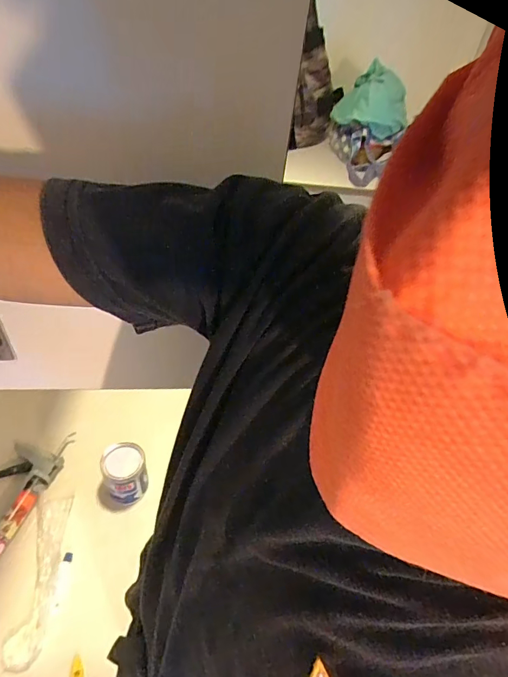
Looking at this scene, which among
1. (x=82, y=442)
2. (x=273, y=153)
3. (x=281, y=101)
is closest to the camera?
(x=281, y=101)

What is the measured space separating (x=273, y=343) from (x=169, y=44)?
22.1cm

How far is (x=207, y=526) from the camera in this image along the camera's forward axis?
27.1 cm

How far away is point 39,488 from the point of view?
0.981 meters

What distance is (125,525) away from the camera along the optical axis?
1.004 metres

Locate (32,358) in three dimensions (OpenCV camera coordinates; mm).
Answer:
(-245, 22, 452)

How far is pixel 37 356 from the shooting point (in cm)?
45.2

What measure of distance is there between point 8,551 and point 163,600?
0.800 m

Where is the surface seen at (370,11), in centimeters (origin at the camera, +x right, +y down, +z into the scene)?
(23.9, -66.8, 83.5)

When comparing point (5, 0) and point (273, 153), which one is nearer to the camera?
point (5, 0)

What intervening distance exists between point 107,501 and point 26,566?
0.208 m

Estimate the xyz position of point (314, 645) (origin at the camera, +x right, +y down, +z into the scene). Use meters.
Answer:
(0.029, 0.148, 0.198)

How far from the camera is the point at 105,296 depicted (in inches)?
8.96

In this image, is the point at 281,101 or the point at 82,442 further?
the point at 82,442

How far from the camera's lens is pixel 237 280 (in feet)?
0.770

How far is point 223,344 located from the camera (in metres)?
0.252

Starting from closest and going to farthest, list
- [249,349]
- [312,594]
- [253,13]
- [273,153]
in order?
[312,594] < [249,349] < [253,13] < [273,153]

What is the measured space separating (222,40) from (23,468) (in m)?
1.073

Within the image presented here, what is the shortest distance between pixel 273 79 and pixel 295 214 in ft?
0.759

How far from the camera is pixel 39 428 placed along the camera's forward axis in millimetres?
1096

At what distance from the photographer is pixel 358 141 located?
3.840 ft

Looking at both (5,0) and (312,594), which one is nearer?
(312,594)

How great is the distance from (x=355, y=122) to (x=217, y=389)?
1.168 meters
